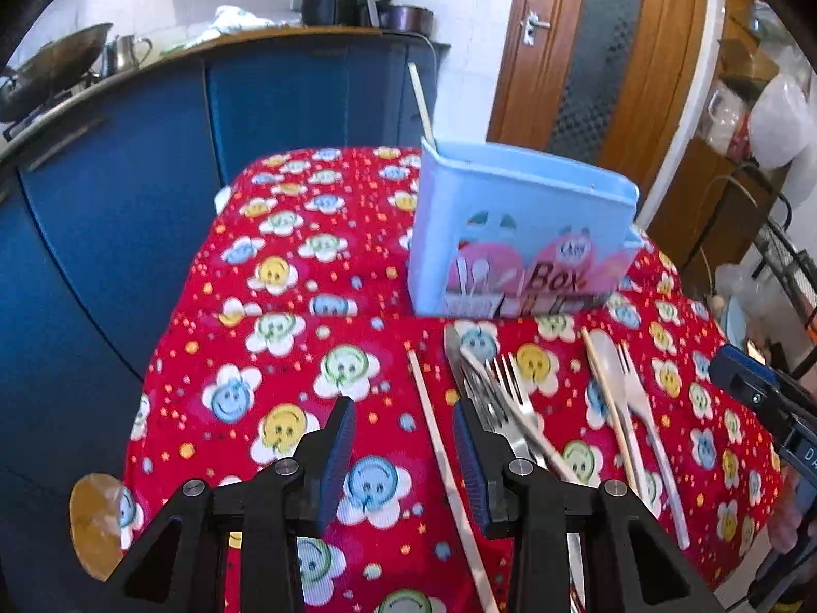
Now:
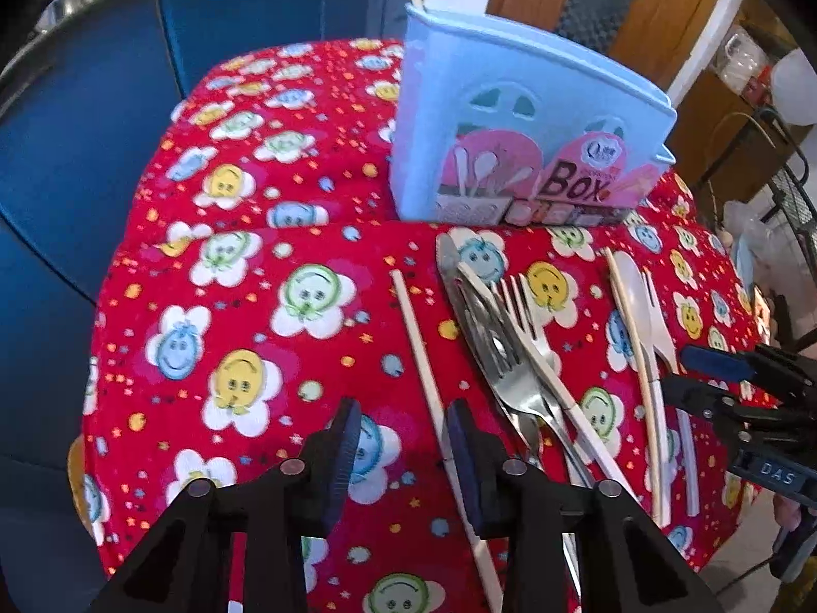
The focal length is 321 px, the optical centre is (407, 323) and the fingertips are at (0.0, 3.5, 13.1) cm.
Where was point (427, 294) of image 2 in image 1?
[436, 370]
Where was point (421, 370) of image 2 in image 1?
[429, 426]
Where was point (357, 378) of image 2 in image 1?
[380, 431]
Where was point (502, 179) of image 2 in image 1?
[494, 280]
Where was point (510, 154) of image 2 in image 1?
[497, 261]
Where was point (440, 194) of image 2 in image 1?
[446, 294]
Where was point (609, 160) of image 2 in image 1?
[580, 255]
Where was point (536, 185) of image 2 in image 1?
[521, 282]
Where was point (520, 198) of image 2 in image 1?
[510, 294]
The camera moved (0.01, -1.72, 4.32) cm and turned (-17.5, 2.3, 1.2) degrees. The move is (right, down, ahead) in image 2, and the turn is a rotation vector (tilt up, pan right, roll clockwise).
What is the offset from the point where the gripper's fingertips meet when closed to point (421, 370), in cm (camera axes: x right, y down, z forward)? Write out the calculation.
Same point in image 1: (429, 426)
Lens distortion: too large to triangulate
Depth by eye ~ 13.6 cm
Right of the camera = (x - centre x) * depth / focal length = (421 - 407) * 13.6 / 321 = 0.6 cm
Down from the camera = (y - centre y) * depth / focal length = (370 - 323) * 13.6 / 321 = 2.0 cm
Offset = (right, down, depth) - fingertips = (0.6, 2.0, 13.6) - (0.0, 3.5, 13.1) = (0.6, -1.5, 0.5) cm
Between the fingers? maybe
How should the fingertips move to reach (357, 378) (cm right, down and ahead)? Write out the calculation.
Same point in image 1: (380, 431)
Lens distortion: too large to triangulate
Depth by eye ~ 13.3 cm
Right of the camera = (x - centre x) * depth / focal length = (357 - 407) * 13.3 / 321 = -2.1 cm
Down from the camera = (y - centre y) * depth / focal length = (378 - 323) * 13.3 / 321 = 2.3 cm
Offset = (right, down, depth) - fingertips = (-2.1, 2.3, 13.3) - (0.0, 3.5, 13.1) = (-2.1, -1.2, 0.2) cm
Between the fingers? maybe
